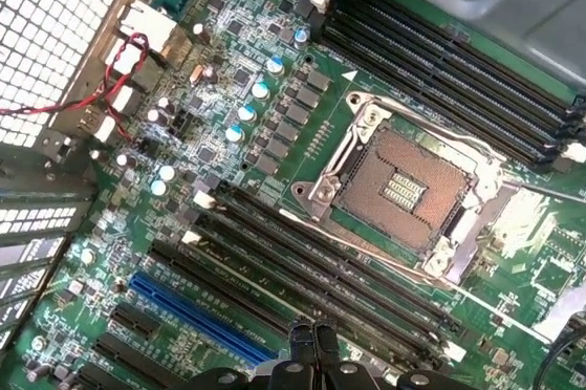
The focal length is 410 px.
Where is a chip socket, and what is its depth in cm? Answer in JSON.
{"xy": [402, 189], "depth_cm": 21.8}
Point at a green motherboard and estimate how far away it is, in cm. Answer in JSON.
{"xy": [535, 252], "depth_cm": 21.6}
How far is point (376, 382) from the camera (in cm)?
11.0
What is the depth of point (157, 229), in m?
0.228
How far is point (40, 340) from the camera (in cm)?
23.2
